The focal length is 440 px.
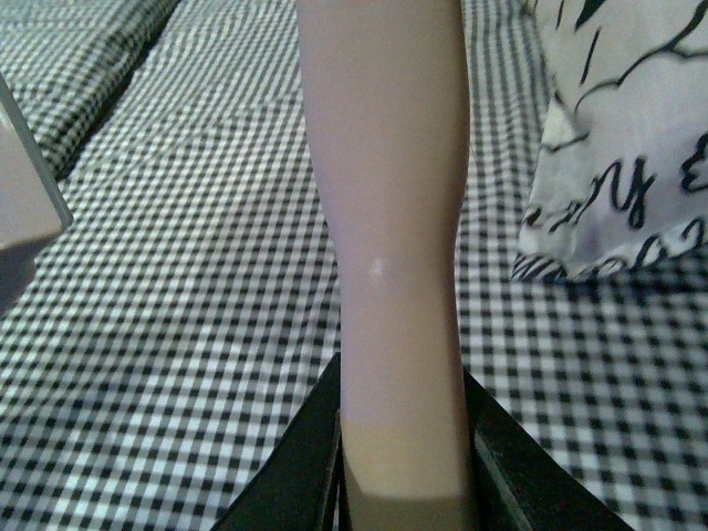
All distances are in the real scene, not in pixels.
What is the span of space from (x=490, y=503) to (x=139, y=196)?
2.253 ft

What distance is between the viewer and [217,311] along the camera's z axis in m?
0.50

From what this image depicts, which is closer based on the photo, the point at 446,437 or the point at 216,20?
the point at 446,437

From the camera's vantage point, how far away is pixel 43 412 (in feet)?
1.50

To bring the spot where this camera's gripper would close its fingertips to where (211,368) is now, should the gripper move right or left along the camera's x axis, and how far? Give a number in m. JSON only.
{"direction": "left", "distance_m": 0.155}

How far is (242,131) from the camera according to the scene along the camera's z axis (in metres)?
0.70

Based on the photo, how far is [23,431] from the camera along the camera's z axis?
44.9 cm

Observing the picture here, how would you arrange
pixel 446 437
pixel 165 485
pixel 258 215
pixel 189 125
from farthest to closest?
pixel 189 125, pixel 258 215, pixel 165 485, pixel 446 437

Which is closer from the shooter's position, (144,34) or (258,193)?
(258,193)

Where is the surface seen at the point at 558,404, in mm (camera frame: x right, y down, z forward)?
(177, 116, 380)

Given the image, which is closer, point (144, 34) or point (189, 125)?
point (189, 125)

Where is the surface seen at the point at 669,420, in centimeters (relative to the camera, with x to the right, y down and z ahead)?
(26.0, 12.4, 35.9)

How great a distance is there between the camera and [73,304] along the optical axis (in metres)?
0.54

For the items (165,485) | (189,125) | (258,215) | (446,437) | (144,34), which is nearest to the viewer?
(446,437)

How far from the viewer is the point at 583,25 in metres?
0.53

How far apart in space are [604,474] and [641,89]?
0.35 m

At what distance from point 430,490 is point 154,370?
0.46 metres

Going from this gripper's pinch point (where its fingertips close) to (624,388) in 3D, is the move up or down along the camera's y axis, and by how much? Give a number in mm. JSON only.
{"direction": "down", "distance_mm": 80}

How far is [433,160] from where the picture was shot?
82mm

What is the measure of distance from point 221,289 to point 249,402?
0.15 metres

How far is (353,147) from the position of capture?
0.274 ft

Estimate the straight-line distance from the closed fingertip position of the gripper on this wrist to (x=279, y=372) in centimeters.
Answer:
36.0

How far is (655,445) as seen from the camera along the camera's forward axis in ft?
1.15

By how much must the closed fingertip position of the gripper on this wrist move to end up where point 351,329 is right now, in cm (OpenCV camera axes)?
(-0.8, -1.2, -2.1)

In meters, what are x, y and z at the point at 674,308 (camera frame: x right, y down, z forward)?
(0.304, 0.036, 0.413)

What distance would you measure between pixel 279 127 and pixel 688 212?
0.54 m

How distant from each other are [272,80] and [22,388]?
59.9 cm
